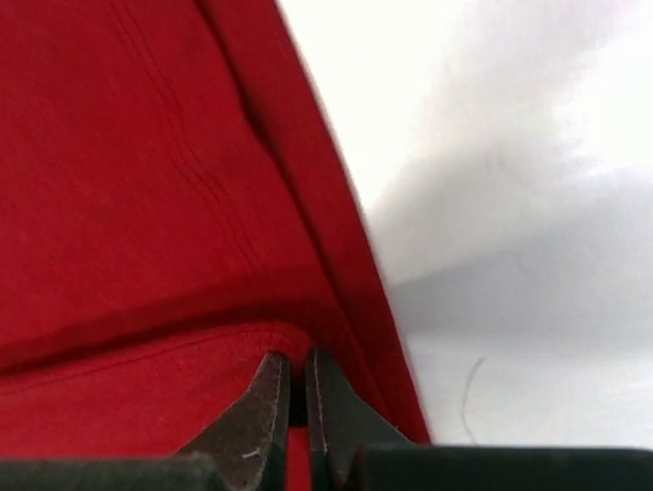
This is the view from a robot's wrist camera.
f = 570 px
Which of the spot at pixel [317, 201] and the spot at pixel [466, 10] is at the greater distance from the camera?
A) the spot at pixel [317, 201]
B) the spot at pixel [466, 10]
Answer: A
Checking: how far is the spot at pixel [483, 211] from my camera right now?
A) 11.0 in
B) 1.2 in
C) 5.3 in
D) 2.5 in
Answer: C
Check whether the distance from the camera to the spot at pixel [380, 124] exceeds 9 in.
A) No
B) Yes
Answer: A
Estimate how far from the lens the spot at pixel [547, 100] is.
A) 1.0 in
B) 0.5 in
C) 2.2 in
D) 4.7 in
Answer: D
distance from camera to the spot at pixel [456, 51]?
A) 6.7 in
B) 4.8 in
Answer: B
